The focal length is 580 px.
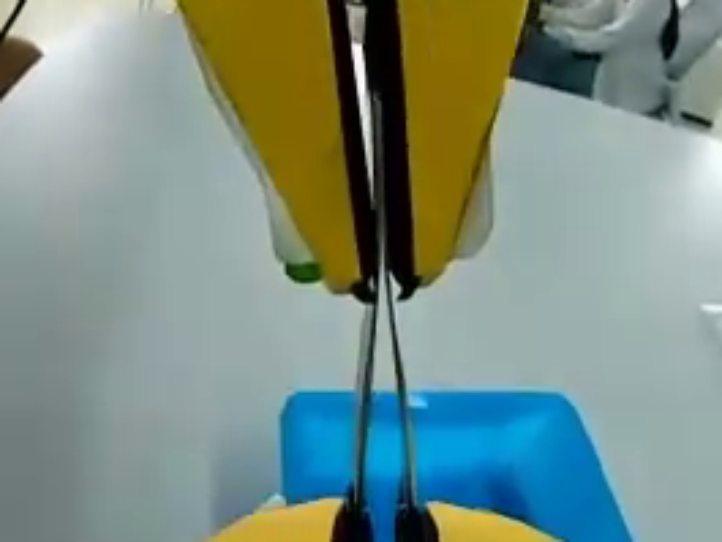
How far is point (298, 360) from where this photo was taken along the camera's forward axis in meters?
0.283

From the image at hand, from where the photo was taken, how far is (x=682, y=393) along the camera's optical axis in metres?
0.326

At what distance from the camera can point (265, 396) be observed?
10.33 inches

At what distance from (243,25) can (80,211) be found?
0.986 feet

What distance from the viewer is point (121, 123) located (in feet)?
1.364

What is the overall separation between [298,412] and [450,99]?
146 mm

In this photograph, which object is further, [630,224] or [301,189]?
[630,224]

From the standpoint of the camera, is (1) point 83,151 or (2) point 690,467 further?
(1) point 83,151

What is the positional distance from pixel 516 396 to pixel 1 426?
8.63 inches

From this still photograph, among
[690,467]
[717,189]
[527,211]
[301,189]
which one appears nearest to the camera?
[301,189]

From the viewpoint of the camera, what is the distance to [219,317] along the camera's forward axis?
292mm

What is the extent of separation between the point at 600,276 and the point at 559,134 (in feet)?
0.882

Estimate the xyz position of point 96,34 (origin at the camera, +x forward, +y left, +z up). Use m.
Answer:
(0.548, 0.293, 0.255)

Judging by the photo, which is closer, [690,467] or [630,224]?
[690,467]

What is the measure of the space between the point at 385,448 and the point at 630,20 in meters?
2.049

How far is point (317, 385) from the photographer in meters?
0.274

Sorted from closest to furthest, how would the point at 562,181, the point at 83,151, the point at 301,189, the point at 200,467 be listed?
1. the point at 301,189
2. the point at 200,467
3. the point at 83,151
4. the point at 562,181

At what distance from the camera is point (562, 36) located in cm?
189.9

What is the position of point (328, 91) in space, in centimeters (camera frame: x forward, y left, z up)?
(7.1, 0.4, 2.3)

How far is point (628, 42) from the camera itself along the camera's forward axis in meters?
1.807

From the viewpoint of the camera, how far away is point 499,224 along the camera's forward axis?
1.414 ft

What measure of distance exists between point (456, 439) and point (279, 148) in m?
0.187

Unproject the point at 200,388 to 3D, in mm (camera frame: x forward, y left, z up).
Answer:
(256, 74, -54)
